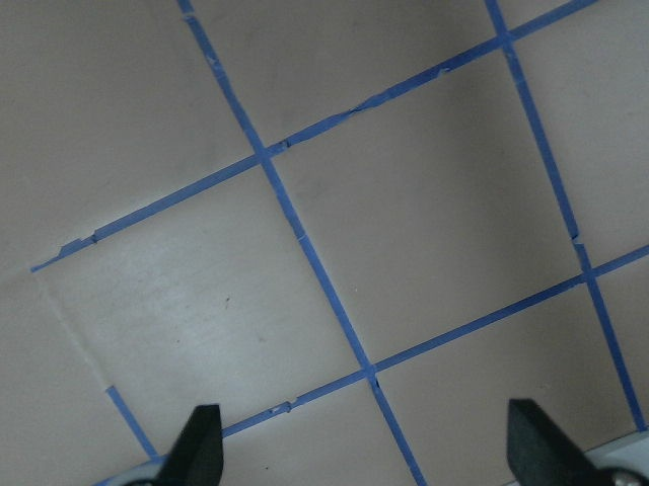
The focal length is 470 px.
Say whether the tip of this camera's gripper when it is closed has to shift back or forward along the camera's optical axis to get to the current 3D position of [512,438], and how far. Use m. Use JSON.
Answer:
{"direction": "back", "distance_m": 0.019}

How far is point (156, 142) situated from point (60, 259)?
0.15 meters

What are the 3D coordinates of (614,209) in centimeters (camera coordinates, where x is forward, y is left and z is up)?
(44.7, -27.3, 3.2)

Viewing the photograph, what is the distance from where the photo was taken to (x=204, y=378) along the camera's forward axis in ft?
1.57

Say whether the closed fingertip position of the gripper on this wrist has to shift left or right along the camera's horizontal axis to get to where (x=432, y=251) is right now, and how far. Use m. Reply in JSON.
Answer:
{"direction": "right", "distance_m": 0.090}

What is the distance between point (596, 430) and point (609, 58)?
0.38 meters

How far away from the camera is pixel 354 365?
479mm

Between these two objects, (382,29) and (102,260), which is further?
(102,260)

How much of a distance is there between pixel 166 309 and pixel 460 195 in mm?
303

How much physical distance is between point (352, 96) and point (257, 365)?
0.907 ft

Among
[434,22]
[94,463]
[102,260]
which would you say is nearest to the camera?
[434,22]

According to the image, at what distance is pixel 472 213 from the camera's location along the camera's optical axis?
1.462 ft

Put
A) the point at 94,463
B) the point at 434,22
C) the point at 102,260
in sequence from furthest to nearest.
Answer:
the point at 94,463 > the point at 102,260 > the point at 434,22

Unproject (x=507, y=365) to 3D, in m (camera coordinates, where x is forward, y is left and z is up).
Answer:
(0.483, -0.185, -0.125)

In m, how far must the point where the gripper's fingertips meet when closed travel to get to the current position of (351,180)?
0.30

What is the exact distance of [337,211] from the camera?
442 mm

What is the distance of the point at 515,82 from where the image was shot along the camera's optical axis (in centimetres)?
41.9

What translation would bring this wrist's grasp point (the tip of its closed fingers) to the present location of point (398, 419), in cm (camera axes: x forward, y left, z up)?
(33.5, -6.3, -12.8)

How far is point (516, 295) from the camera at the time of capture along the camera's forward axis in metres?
0.47

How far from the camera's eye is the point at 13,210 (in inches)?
17.14

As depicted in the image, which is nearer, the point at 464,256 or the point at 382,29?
the point at 382,29

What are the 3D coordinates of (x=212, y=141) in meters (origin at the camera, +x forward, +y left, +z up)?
(0.425, 0.103, 0.092)

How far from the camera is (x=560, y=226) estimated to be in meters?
0.45

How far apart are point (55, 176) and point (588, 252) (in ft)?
1.67

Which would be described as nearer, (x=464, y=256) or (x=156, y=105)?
(x=156, y=105)

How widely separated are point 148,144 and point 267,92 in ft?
0.38

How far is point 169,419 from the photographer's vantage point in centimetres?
48.9
